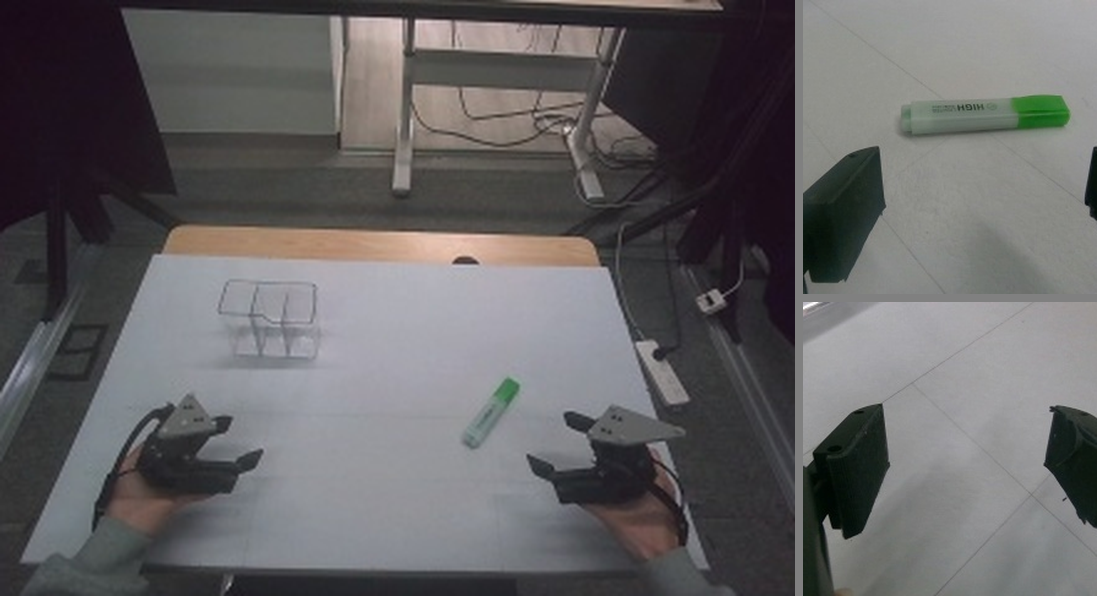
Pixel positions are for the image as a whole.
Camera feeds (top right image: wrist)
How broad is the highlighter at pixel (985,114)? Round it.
Somewhere near 2cm.
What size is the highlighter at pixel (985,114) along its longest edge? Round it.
Estimated 12cm.
